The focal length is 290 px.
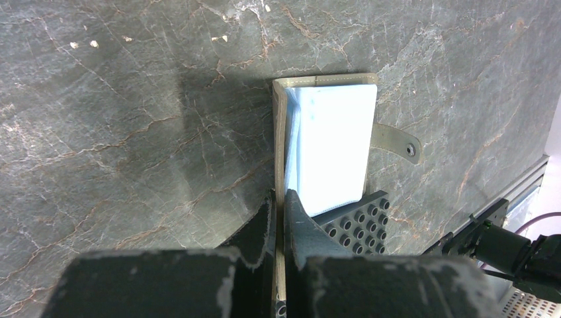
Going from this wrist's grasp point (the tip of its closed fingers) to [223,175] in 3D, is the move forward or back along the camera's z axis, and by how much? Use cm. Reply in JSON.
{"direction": "forward", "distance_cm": 2.8}

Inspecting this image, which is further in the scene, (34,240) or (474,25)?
(474,25)

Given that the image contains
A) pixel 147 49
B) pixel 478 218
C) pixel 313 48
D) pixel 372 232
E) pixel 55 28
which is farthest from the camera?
pixel 478 218

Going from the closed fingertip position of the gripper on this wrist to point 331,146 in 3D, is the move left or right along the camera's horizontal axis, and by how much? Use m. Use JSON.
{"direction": "right", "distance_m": 0.035}

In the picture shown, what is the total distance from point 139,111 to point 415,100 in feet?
0.772

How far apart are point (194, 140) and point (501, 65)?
38.8 cm

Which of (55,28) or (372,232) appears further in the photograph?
(372,232)

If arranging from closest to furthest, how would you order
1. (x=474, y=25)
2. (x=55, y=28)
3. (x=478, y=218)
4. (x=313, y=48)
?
(x=55, y=28), (x=313, y=48), (x=474, y=25), (x=478, y=218)

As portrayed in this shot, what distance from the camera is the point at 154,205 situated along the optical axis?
0.520 ft

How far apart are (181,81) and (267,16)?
0.204 ft

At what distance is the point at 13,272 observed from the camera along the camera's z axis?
131mm

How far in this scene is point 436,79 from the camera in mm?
278

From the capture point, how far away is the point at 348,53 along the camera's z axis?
0.205 meters

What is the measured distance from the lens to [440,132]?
31.3 centimetres

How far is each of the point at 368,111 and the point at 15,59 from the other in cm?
19.1

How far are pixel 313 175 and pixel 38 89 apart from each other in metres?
0.154

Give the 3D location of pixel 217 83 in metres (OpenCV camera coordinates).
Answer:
(-0.037, -0.043, 0.159)

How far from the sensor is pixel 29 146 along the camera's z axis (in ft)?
0.396

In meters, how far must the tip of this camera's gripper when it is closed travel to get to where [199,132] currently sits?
0.059

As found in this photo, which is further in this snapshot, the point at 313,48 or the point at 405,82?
the point at 405,82

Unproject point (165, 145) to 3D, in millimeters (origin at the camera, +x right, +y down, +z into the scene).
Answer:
(-64, -8, 152)

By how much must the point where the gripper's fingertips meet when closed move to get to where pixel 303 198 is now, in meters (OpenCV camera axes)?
(0.015, 0.009, 0.055)

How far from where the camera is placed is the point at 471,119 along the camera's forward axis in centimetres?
34.8

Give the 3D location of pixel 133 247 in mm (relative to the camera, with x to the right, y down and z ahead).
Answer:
(-84, 49, 158)

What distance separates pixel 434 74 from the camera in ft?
0.903

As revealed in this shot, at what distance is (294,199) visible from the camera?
0.125m

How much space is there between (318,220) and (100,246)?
0.454 ft
